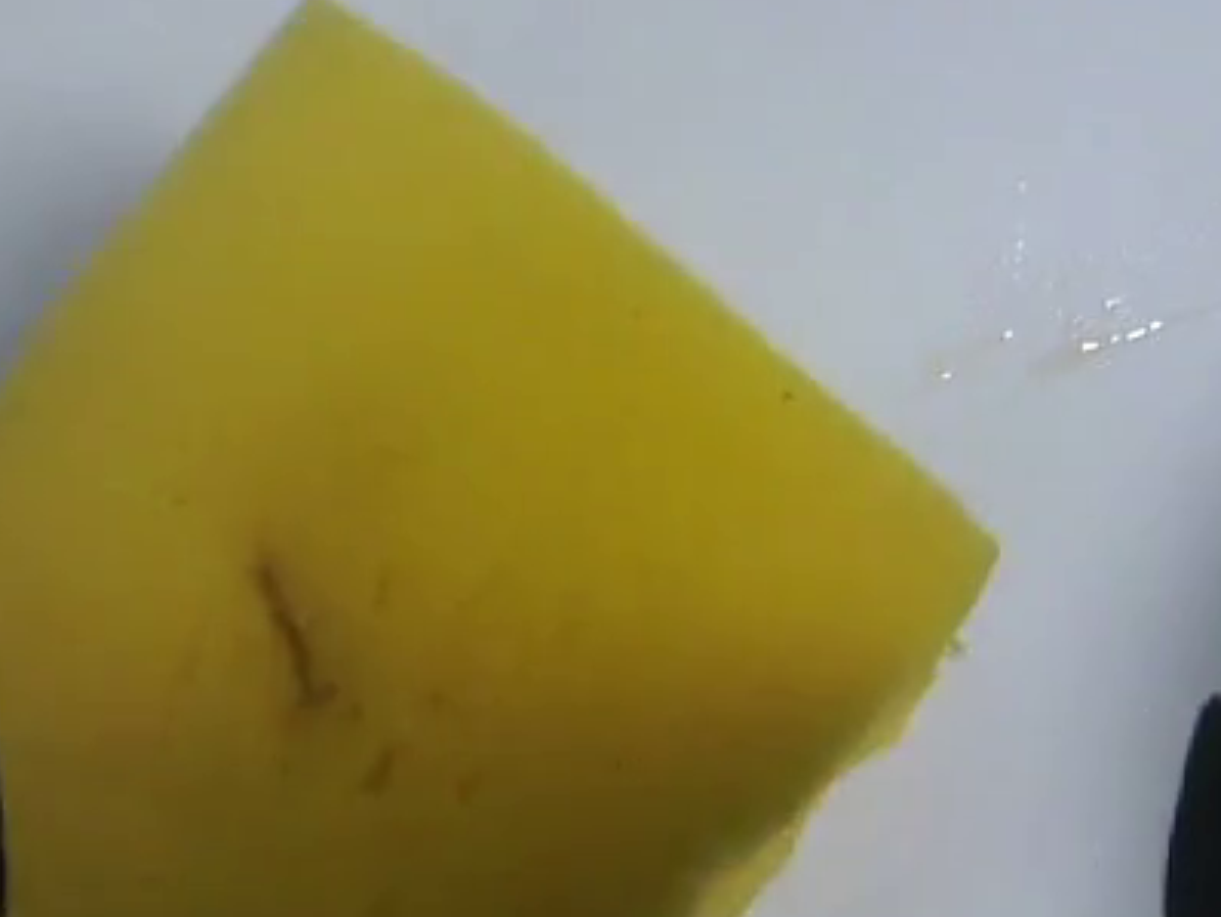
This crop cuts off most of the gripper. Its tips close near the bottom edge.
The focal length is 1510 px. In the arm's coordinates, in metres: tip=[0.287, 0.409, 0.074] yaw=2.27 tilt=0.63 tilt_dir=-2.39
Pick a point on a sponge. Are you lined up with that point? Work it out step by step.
Sponge: pixel (372, 578)
Spot straight below the gripper: (583, 876)
Offset right in the picture ~ -0.021 m
Offset up in the picture ~ 0.028 m
Picture right, in the arm's axes = (cos(yaw), sin(yaw)) = (cos(2.27), sin(2.27)) = (-0.644, 0.765)
Picture up, in the arm's axes = (-sin(yaw), cos(yaw)) = (-0.765, -0.644)
Move = offset right * picture right + offset up * picture up = -0.021 * (-0.644, 0.765) + 0.028 * (-0.765, -0.644) = (-0.008, -0.034) m
New position = tip + move = (0.287, 0.409) + (-0.008, -0.034) = (0.279, 0.375) m
Distance to move = sqrt((-0.008)**2 + (-0.034)**2) = 0.035 m
Lined up (within 0.02 m)? 0.035 >= 0.02, so no
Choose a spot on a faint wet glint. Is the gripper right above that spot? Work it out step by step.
Faint wet glint: pixel (1090, 332)
Spot straight below the gripper: (583, 876)
Offset right in the picture ~ 0.075 m
Offset up in the picture ~ 0.082 m
Picture right, in the arm's axes = (cos(yaw), sin(yaw)) = (cos(2.27), sin(2.27)) = (-0.644, 0.765)
Picture up, in the arm's axes = (-sin(yaw), cos(yaw)) = (-0.765, -0.644)
Move = offset right * picture right + offset up * picture up = 0.075 * (-0.644, 0.765) + 0.082 * (-0.765, -0.644) = (-0.111, 0.005) m
New position = tip + move = (0.287, 0.409) + (-0.111, 0.005) = (0.176, 0.414) m
Distance to move = sqrt((-0.111)**2 + 0.005**2) = 0.111 m
Lined up (within 0.02 m)? 0.111 >= 0.02, so no
